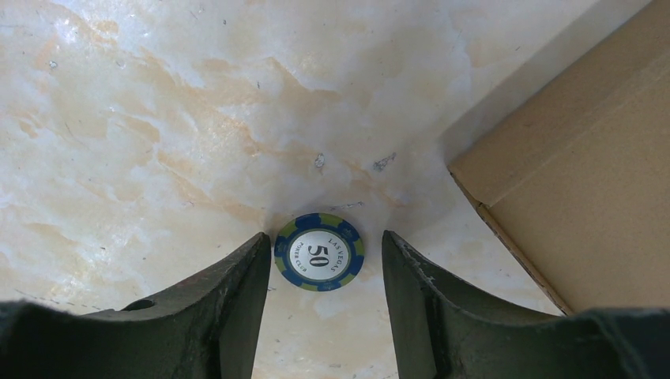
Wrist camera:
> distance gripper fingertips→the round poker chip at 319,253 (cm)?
0.7cm.
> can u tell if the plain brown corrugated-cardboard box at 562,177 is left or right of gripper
Right.
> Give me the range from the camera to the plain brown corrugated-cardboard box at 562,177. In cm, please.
13.8cm.
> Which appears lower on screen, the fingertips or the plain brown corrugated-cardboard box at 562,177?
The fingertips.
